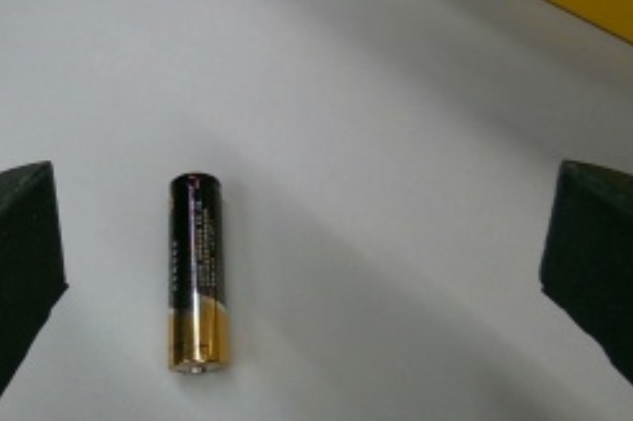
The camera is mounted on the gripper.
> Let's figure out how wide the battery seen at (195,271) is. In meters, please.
Just about 0.013 meters.
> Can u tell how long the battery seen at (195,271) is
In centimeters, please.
It's about 4.8 centimeters long.
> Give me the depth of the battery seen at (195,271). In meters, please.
About 0.133 meters.
